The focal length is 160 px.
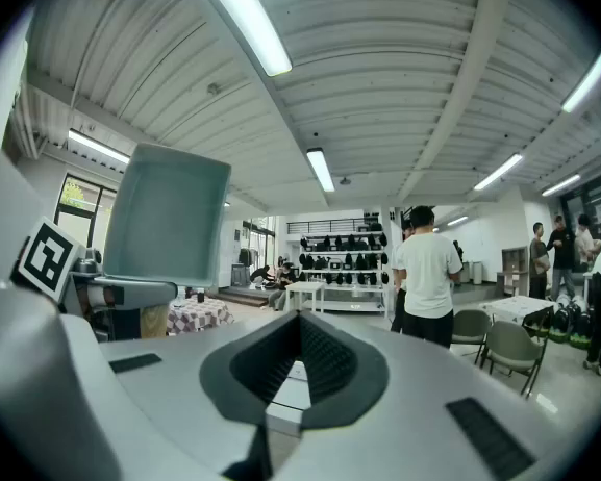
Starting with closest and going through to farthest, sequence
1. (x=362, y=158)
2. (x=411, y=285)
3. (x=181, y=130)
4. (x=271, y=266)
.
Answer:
1. (x=411, y=285)
2. (x=181, y=130)
3. (x=362, y=158)
4. (x=271, y=266)

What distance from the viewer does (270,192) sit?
152.63 inches

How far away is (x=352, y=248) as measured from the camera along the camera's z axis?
356.4cm

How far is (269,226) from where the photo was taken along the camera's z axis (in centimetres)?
544.3

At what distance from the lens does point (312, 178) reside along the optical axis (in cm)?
315.0

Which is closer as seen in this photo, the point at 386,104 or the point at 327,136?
the point at 386,104

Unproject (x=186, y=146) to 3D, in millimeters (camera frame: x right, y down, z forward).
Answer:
(-1883, -1534, 1999)

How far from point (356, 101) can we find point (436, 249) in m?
1.736

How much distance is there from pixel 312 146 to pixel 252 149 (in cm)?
97.4

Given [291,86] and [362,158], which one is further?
[362,158]

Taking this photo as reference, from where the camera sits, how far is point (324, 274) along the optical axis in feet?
12.602

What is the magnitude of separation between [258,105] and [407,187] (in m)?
3.375

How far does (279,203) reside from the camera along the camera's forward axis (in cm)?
468.0

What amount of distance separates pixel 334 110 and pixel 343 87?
0.322 metres

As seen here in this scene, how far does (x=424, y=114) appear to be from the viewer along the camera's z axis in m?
1.289

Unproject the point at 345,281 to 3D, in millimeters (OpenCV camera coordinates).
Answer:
(1065, 988, 3618)

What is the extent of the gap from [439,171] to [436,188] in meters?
1.145

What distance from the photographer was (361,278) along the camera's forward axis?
3.388 metres

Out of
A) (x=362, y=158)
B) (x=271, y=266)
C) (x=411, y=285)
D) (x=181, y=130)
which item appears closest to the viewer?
(x=411, y=285)

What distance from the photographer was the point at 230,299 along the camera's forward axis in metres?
4.322

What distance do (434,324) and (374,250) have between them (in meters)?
2.569

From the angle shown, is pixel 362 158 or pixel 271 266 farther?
pixel 271 266

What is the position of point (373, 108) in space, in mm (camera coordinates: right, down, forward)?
(869, -1554, 1407)
